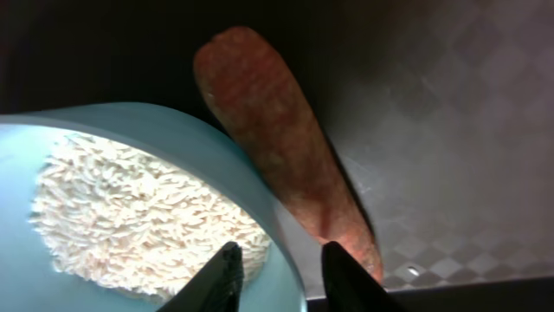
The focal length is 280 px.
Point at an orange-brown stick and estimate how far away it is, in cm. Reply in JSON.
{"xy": [254, 99], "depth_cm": 7.5}
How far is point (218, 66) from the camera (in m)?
0.07
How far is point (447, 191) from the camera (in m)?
0.12
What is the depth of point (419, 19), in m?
0.09
